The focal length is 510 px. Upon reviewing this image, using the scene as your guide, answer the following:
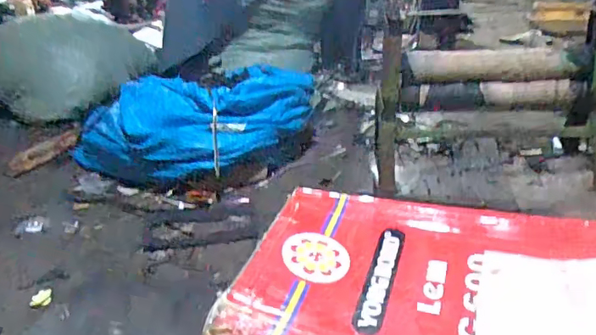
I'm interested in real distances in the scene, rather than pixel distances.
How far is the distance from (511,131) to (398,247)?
1.066m

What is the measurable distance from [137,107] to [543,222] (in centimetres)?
116.4

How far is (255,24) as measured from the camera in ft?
5.884

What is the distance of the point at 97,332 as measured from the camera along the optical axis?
1.077 metres

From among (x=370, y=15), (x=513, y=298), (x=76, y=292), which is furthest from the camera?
(x=370, y=15)

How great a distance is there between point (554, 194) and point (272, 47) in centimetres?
102.8

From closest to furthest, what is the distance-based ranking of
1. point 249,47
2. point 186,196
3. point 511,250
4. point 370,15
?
1. point 511,250
2. point 186,196
3. point 249,47
4. point 370,15

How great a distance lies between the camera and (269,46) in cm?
179.3

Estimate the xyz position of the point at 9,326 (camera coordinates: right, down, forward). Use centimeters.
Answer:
(-60.4, 33.2, 106.8)

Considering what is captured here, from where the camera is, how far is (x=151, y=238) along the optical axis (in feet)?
4.239

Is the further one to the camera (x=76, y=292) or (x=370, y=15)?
(x=370, y=15)

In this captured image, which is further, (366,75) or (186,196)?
(366,75)

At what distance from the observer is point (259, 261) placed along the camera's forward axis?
1.579 feet

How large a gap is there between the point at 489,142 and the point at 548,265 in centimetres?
107.4

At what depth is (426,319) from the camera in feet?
1.448

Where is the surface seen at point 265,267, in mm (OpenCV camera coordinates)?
(-30, 94, 475)

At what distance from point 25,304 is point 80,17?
120.4 cm

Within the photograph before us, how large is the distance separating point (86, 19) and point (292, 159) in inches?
41.54

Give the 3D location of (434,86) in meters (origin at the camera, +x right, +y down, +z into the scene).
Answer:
(0.390, -0.232, 1.443)

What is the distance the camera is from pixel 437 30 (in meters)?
2.631

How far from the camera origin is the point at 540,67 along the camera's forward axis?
1.278m

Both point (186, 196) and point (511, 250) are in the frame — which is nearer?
point (511, 250)

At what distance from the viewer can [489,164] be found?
1.478 metres
